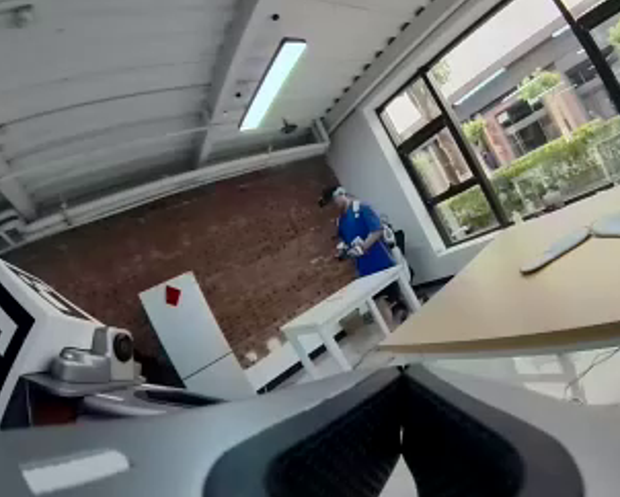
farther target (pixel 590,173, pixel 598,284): Pixel 590,173
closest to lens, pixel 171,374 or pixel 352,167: Pixel 171,374
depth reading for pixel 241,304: 3.7 m
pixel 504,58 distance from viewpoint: 2.4 m
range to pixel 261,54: 2.5 m
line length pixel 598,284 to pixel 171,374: 3.4 m
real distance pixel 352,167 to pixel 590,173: 3.1 m
